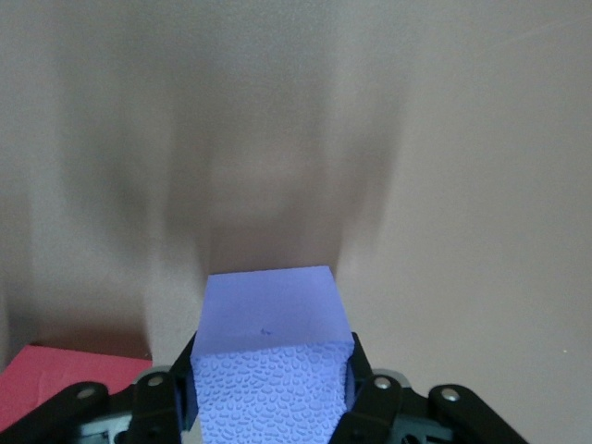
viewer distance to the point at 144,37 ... 0.138 m
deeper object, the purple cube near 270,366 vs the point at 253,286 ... The point at 253,286
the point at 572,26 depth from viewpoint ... 0.157 m
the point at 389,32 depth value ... 0.148 m
